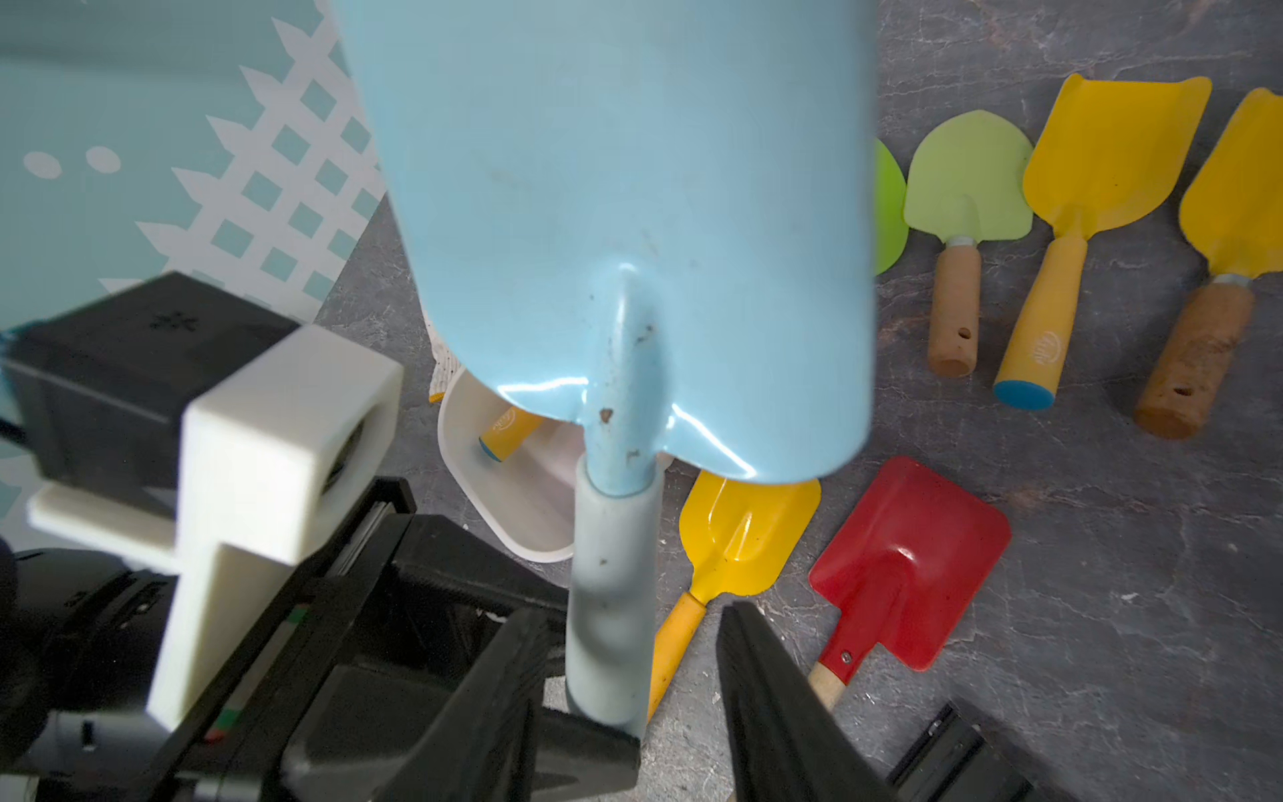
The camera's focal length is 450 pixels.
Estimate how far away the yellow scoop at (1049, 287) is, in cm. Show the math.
Real size: about 20.3 cm
Endpoints: (999, 398), (1142, 83)
Size in the image = sqrt((1142 - 999)^2 + (398 - 83)^2) = 346 px
Depth = focal length * real size / size in the image = 450 * 20.3 / 346 = 26.4 cm
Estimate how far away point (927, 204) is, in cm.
30.7
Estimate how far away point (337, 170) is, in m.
0.57
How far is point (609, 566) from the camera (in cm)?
9.8
